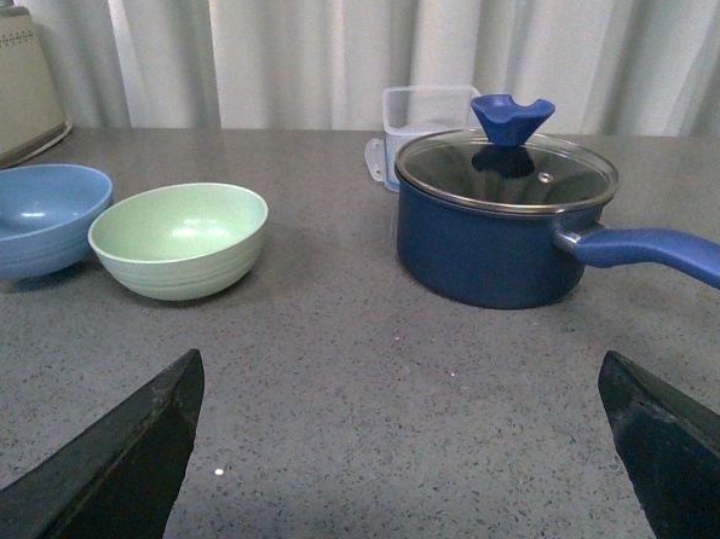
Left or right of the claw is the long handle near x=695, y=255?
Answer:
right
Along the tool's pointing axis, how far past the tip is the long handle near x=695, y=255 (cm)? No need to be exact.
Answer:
14 cm
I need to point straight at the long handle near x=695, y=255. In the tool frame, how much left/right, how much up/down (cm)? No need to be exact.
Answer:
right 17 cm and down 6 cm
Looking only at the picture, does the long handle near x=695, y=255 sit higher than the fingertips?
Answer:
yes
